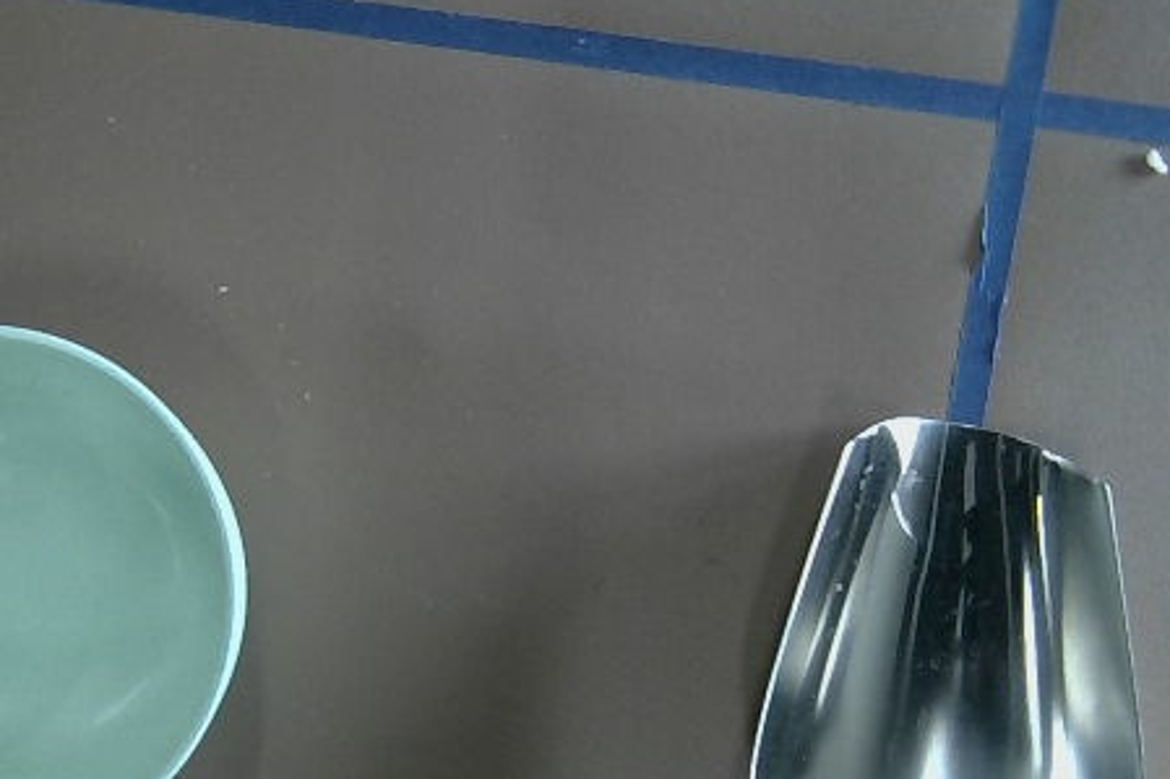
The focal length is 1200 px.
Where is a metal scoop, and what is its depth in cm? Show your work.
Pixel: (949, 751)
Edges: (751, 777), (1140, 777)
Apparent size = 1140 - 751 = 389 px
Real size ≈ 10.2 cm
Distance from the camera = focal length × real size / apparent size = 1200 × 10.2 / 389 = 31.5 cm
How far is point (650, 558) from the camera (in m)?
0.34
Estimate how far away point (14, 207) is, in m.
0.36
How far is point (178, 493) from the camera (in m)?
0.34
